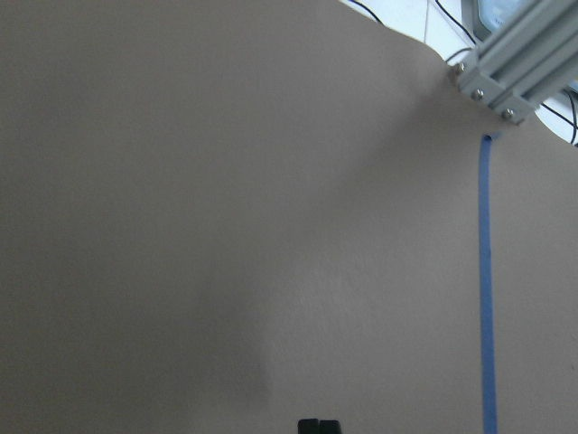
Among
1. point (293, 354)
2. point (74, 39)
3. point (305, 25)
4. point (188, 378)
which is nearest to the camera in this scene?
point (188, 378)

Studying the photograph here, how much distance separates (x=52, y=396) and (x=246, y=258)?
9.9cm

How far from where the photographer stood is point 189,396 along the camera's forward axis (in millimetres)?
176

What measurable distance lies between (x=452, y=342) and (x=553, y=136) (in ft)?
0.825

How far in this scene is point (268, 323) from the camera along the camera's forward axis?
203mm

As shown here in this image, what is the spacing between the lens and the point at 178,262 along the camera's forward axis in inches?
7.78

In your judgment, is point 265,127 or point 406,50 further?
point 406,50

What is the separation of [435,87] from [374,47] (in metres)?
0.060

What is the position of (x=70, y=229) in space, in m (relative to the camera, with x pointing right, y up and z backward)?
(-0.096, -0.004, -0.184)

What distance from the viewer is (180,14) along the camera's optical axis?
26.1 cm

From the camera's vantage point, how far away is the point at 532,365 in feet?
0.858

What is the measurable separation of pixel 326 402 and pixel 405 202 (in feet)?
0.446

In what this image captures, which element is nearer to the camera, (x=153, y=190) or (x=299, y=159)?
(x=153, y=190)

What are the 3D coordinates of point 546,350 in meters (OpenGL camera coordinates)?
(0.167, -0.085, -0.272)

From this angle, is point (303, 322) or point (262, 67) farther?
point (262, 67)

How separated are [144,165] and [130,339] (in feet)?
0.280

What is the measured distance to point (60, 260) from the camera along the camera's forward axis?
6.98 inches

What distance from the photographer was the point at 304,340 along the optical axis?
0.207 m

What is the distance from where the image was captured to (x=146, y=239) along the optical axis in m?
0.196

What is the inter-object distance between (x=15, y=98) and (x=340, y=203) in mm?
176

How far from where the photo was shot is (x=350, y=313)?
0.224 m

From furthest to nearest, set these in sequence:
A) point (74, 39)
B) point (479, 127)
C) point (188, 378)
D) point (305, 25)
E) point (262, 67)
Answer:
point (479, 127), point (305, 25), point (262, 67), point (74, 39), point (188, 378)

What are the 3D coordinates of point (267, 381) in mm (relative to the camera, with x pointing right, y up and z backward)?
(-10, -74, -192)
